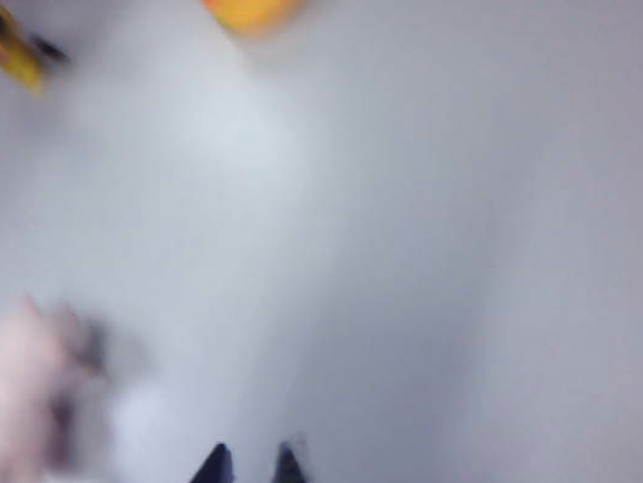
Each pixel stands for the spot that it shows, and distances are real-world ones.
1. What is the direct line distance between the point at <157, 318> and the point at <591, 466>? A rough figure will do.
153 mm.
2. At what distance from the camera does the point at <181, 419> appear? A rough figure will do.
194 mm.
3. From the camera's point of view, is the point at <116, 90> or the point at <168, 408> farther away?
The point at <116, 90>.
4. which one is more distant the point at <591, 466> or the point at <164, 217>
The point at <164, 217>.
